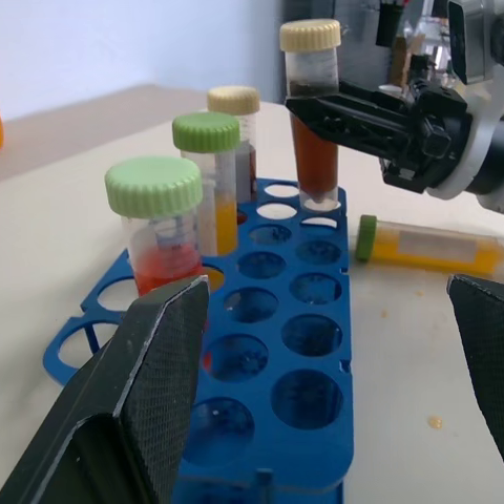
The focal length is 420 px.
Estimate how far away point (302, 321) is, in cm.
19.8
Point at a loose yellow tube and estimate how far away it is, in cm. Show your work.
Position in the image: (441, 244)
Edge pixels: (432, 271), (439, 229)
Size in pixels = sqrt((439 - 432)^2 + (271 - 229)^2) = 43 px
Physical size: about 3.2 cm
Distance from the camera = focal length * physical size / size in pixels = 420 * 3.2 / 43 = 31.3 cm
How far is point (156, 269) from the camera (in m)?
0.164
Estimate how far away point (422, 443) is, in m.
0.191
